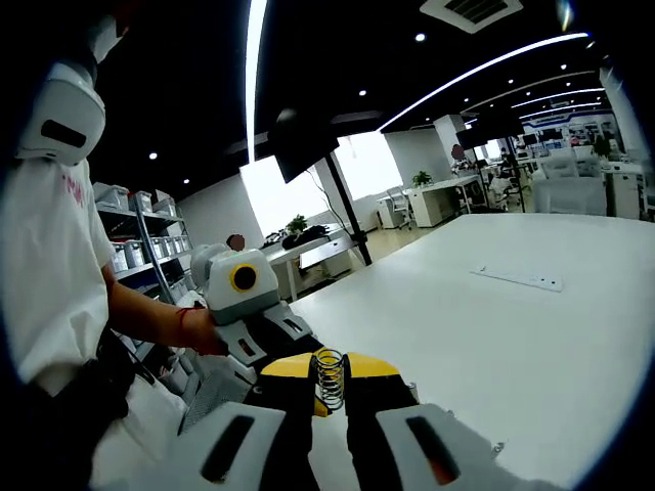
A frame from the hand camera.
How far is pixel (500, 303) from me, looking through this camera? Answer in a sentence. From where the picture was taken, pixel (500, 303) is about 14.0 inches away.
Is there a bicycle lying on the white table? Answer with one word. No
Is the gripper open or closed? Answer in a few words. Closed on an object
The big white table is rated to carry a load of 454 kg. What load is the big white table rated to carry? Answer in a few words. 454 kg
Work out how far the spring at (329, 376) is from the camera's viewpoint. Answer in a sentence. The distance from the camera to the spring at (329, 376) is 4.0 inches.
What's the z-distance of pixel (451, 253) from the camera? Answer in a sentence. Pixel (451, 253) has a depth from the camera of 27.6 inches.
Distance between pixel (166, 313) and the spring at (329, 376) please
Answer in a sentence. The real-world distance between pixel (166, 313) and the spring at (329, 376) is approximately 10.5 inches.
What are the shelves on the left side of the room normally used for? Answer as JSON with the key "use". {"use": "storing things"}
